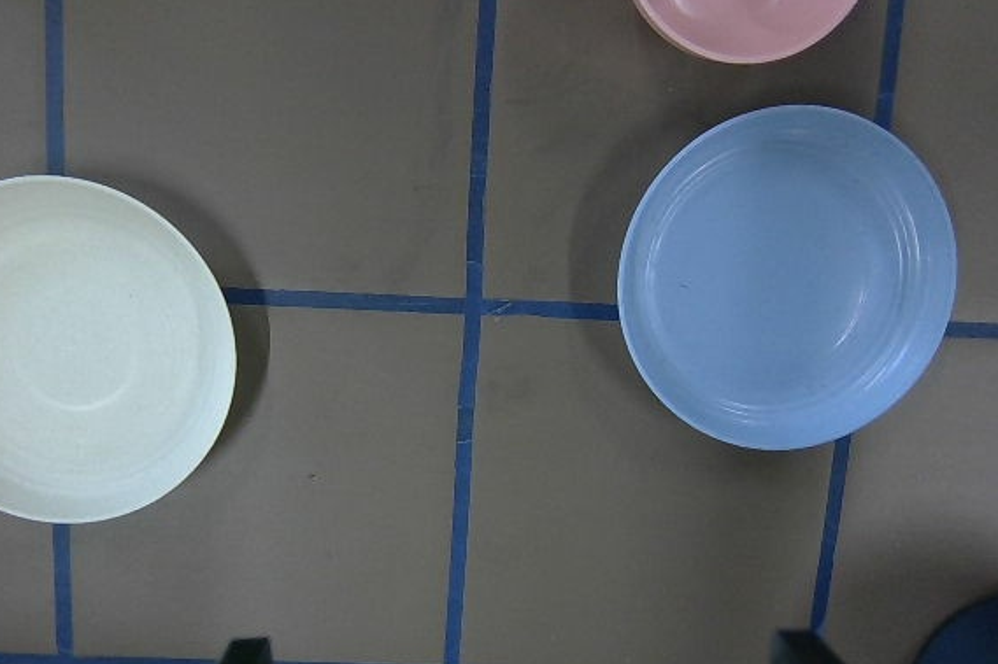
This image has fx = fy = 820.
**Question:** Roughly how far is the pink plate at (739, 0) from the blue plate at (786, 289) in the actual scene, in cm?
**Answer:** 16.9 centimeters

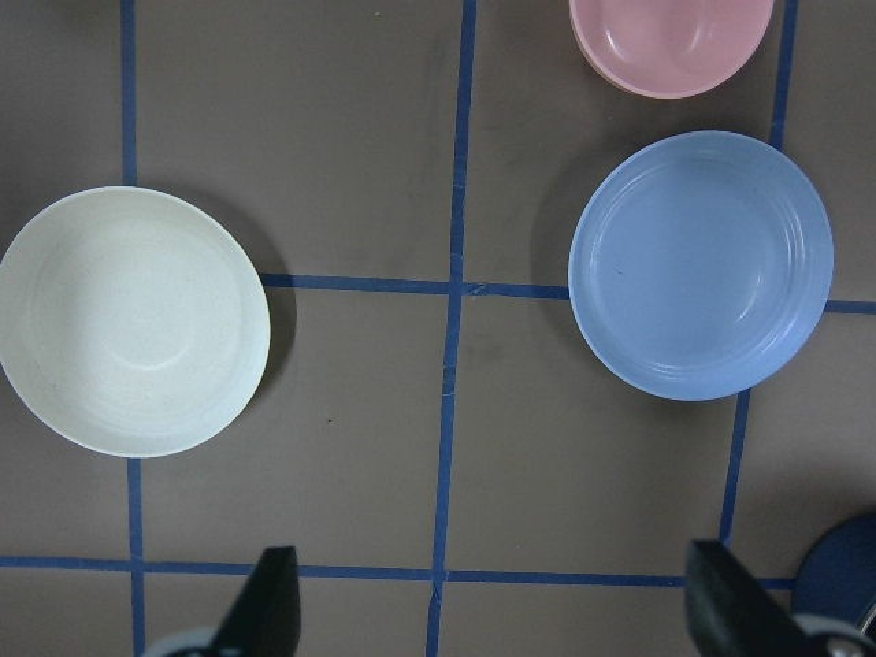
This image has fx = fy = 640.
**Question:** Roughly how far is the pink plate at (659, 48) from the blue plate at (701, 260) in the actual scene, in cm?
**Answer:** 16.0 centimeters

